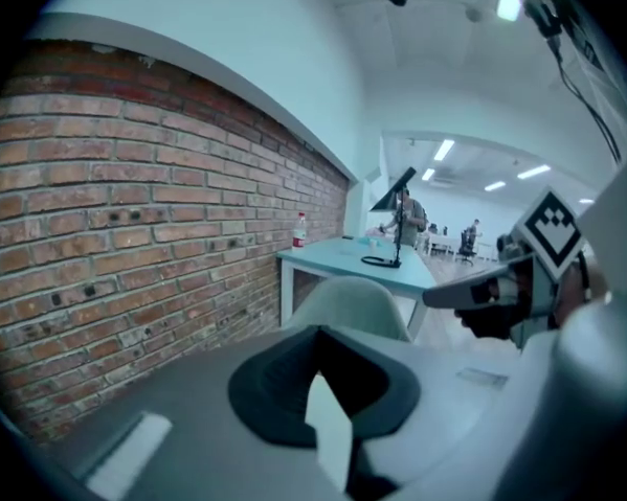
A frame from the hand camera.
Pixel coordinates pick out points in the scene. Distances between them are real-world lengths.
Query: Say how far point (411, 156) is from point (263, 264). Use a full sentence.
Result: The distance from point (411, 156) to point (263, 264) is 5.42m.
Query: Which one is closer up, point (357, 198) or point (411, 156)? Use a full sentence.
Result: Looking at point (357, 198) and point (411, 156), the camera sits closer to point (357, 198).
Query: depth from camera for point (263, 264)
Use a full sentence.
Result: The camera is separated from point (263, 264) by 0.79m.
Query: Does point (328, 202) fall at a range of less than 3m from the camera? (Y/N)
Result: Y
